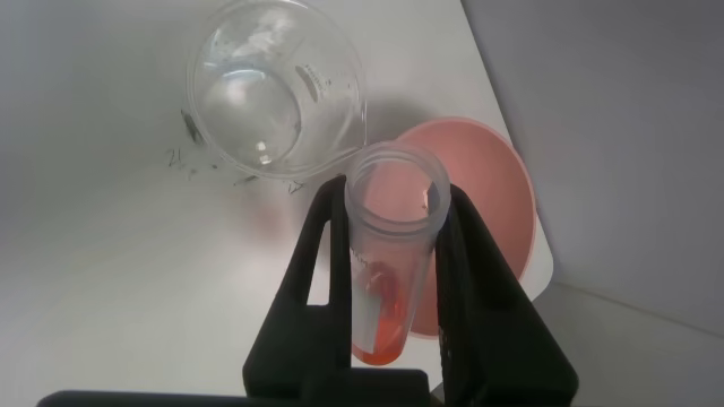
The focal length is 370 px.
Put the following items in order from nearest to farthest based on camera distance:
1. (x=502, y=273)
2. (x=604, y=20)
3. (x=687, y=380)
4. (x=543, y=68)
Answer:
(x=502, y=273), (x=604, y=20), (x=543, y=68), (x=687, y=380)

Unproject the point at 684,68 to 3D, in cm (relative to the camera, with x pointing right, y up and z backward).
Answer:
(19.1, 8.2, -21.3)

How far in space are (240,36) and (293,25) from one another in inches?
1.55

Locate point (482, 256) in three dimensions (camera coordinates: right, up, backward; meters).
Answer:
(0.031, -0.012, -0.091)

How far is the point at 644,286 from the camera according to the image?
0.318 metres

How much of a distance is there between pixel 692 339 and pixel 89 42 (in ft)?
1.619

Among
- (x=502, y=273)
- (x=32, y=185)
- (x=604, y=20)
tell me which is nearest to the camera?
(x=502, y=273)

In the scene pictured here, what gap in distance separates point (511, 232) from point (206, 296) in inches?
9.09

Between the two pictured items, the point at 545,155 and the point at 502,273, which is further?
the point at 545,155

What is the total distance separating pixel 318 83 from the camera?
0.273 m

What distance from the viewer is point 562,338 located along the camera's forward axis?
42.5 centimetres

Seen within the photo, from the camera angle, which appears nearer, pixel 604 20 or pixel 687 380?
pixel 604 20

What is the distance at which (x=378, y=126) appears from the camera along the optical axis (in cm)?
29.6

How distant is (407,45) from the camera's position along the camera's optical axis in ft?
0.987

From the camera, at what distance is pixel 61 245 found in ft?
0.713

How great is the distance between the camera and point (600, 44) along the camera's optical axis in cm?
24.4

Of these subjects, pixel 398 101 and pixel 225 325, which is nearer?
pixel 225 325

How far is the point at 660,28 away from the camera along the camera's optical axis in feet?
0.699

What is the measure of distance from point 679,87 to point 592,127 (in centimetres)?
6.3

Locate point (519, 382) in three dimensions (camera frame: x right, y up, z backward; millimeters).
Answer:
(28, -31, -64)

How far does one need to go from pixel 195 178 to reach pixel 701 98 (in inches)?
12.44

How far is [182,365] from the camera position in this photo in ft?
0.824

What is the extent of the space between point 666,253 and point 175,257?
365 mm
